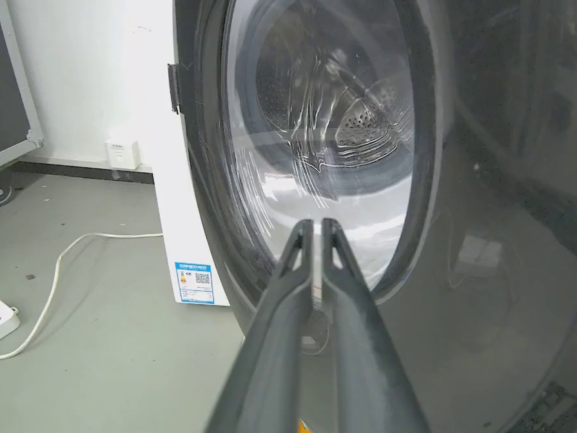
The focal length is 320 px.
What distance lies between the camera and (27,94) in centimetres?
99.9

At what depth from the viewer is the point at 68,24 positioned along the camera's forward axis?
92.4cm

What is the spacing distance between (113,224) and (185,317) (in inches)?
17.50

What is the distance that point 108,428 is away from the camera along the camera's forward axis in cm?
51.5

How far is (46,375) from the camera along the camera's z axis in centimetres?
58.7

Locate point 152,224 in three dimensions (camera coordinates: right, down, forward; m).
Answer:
(-0.401, 0.023, 0.974)

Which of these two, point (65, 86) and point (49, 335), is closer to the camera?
point (49, 335)

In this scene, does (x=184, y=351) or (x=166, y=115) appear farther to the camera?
(x=184, y=351)

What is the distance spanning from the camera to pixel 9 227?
94.8cm

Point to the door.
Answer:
[528, 212]

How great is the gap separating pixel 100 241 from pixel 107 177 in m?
0.386

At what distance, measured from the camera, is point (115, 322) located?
0.683 metres

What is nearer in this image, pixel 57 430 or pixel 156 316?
pixel 57 430

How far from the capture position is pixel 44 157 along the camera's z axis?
1.171 m

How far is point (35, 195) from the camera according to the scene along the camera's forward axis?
3.612ft

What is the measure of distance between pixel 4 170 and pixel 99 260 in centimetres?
50.9

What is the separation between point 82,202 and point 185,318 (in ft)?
2.069

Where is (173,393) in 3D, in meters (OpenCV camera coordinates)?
(-0.197, 0.304, 0.561)
